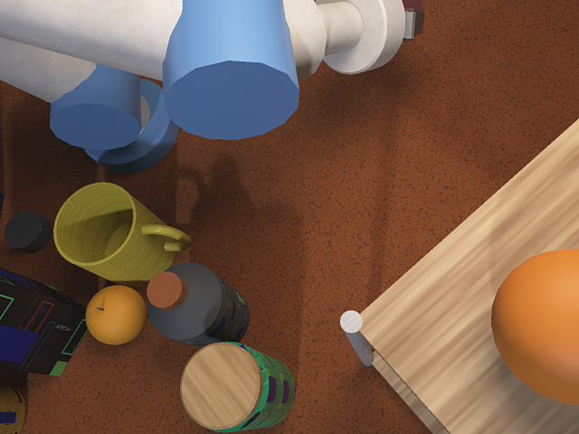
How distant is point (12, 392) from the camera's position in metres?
0.545

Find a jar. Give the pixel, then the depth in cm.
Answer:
(236, 388), 37.8 cm

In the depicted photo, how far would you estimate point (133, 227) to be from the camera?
496 mm

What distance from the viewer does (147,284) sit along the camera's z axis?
576 millimetres

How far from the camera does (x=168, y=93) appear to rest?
1.085 ft

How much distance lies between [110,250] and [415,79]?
1.348 feet

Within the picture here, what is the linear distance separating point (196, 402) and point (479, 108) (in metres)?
0.435

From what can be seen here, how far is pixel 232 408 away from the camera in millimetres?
374

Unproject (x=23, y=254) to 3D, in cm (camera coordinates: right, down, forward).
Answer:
(-32.3, 4.5, 62.4)

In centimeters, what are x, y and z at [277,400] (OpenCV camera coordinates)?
(-1.0, 15.2, 42.8)

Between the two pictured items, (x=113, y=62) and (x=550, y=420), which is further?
(x=113, y=62)

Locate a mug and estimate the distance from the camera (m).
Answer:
[106,230], 0.593 m

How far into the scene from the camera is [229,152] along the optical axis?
62.2 centimetres

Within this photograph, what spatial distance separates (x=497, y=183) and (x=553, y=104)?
0.374ft

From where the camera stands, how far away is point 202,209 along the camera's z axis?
1.975 feet

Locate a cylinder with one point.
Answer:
(28,231)

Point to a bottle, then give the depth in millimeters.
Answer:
(196,306), 438 millimeters

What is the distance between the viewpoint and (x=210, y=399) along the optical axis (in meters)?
0.379

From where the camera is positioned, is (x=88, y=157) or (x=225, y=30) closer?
(x=225, y=30)

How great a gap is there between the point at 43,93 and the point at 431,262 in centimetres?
41.8

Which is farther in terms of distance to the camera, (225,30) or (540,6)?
(540,6)
